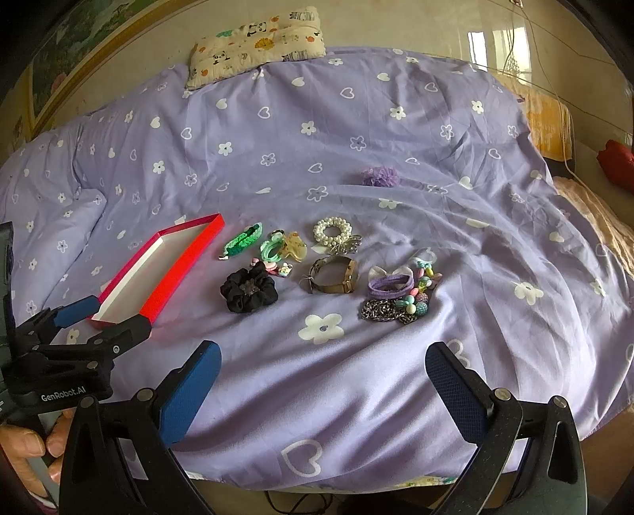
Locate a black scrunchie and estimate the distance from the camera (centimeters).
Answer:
(248, 291), 27.7 centimeters

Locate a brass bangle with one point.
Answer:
[333, 273]

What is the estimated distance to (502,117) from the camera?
449mm

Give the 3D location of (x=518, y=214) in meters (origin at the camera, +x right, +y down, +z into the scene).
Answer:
(0.434, -0.126, 0.399)

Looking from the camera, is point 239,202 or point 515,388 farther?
point 239,202

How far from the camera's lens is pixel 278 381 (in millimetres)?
184

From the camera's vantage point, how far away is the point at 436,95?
0.477m

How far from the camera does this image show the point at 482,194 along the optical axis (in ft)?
1.542

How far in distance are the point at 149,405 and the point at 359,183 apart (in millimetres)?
508

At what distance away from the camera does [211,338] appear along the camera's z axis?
22.4 cm

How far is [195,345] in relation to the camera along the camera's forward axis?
0.215 metres

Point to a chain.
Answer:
(381, 310)

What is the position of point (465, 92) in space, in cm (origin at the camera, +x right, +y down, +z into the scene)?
(39.8, -49.8, 44.9)

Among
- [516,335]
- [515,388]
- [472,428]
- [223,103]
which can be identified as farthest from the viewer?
[223,103]

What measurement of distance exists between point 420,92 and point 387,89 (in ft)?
0.306

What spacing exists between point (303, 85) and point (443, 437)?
29.95 inches

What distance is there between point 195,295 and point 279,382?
191 mm

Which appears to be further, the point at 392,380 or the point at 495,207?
the point at 495,207

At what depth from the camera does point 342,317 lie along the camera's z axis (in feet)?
0.782

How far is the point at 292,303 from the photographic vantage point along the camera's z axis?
260 mm

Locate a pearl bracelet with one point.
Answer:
(331, 233)
